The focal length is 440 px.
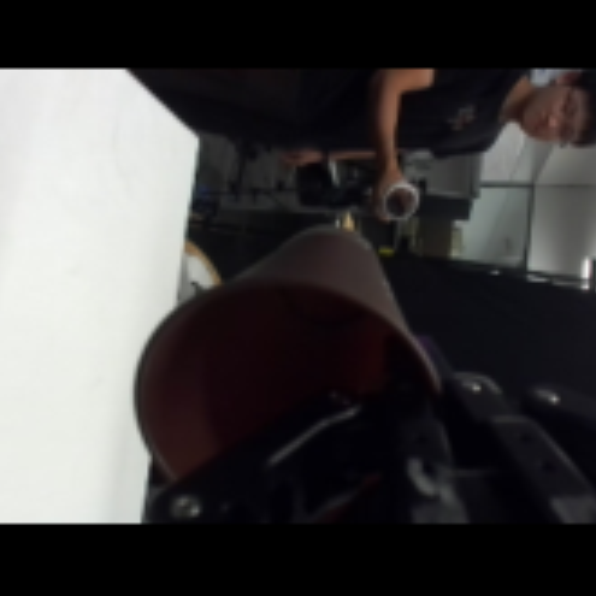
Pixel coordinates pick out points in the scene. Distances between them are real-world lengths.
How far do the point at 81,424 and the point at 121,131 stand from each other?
333 millimetres

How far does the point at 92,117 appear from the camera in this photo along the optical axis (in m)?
0.480

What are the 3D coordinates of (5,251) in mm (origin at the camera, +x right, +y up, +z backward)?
(-253, 41, -405)

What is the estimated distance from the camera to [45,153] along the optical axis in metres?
0.432

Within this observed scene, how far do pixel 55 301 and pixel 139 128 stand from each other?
23.1 centimetres

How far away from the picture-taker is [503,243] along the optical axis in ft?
11.652

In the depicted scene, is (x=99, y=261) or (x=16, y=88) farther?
(x=99, y=261)

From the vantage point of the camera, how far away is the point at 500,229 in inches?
141.44

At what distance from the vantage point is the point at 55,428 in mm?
474

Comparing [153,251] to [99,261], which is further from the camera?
[153,251]

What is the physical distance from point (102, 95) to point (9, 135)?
126mm

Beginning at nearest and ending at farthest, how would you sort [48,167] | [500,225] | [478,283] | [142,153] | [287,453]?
[287,453] < [48,167] < [142,153] < [478,283] < [500,225]

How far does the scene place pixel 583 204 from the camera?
365.0 centimetres

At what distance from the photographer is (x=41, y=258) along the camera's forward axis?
439mm

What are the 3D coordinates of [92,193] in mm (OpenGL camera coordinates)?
(-218, 112, -489)

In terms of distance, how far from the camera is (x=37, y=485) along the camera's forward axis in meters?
0.459

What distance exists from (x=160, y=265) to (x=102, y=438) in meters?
0.228

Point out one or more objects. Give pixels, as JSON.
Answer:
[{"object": "person", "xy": [536, 110]}, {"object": "brown cup", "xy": [276, 352]}]
